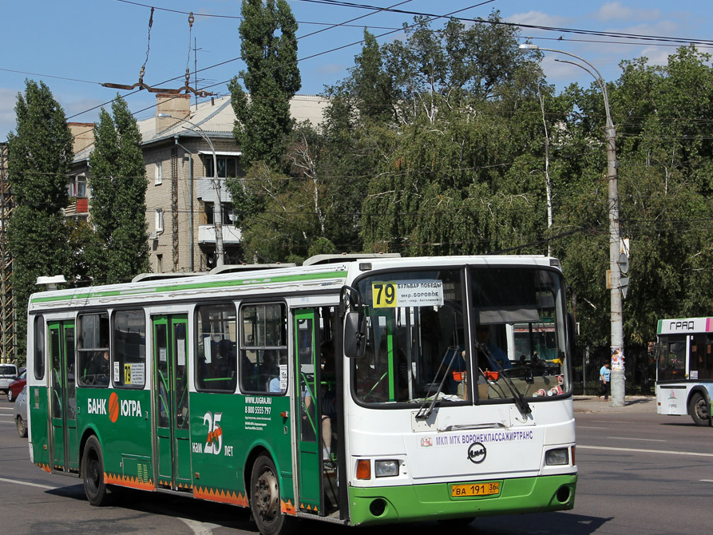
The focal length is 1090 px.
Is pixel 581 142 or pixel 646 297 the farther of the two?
pixel 581 142

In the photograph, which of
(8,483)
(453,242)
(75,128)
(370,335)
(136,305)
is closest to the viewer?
(370,335)

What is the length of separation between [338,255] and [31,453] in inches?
291

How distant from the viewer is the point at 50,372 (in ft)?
50.3

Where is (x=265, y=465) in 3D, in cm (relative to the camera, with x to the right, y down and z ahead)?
(-88, 192, 1056)

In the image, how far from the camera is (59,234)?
6132 cm

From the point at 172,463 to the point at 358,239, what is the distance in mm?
45094

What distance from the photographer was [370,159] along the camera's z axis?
5264 centimetres

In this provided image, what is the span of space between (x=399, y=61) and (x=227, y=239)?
46.8 feet

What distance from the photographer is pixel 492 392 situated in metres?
9.64

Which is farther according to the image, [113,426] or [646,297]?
[646,297]

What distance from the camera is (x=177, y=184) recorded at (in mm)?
65936

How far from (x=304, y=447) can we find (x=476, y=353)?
1817 millimetres

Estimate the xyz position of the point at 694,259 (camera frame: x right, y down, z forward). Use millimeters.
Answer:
(12994, -321, 42162)

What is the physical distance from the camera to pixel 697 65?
56.3m

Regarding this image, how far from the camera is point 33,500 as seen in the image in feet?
47.3

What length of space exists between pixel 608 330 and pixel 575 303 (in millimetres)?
1739

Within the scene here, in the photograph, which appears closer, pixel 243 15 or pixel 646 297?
pixel 646 297

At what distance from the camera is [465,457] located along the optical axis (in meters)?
9.44

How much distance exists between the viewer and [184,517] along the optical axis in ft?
41.4

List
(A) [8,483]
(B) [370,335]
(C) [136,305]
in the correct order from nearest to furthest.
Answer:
(B) [370,335] < (C) [136,305] < (A) [8,483]

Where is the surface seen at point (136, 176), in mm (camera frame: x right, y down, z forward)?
(-11982, -4944, 59645)

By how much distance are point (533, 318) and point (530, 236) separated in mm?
32943
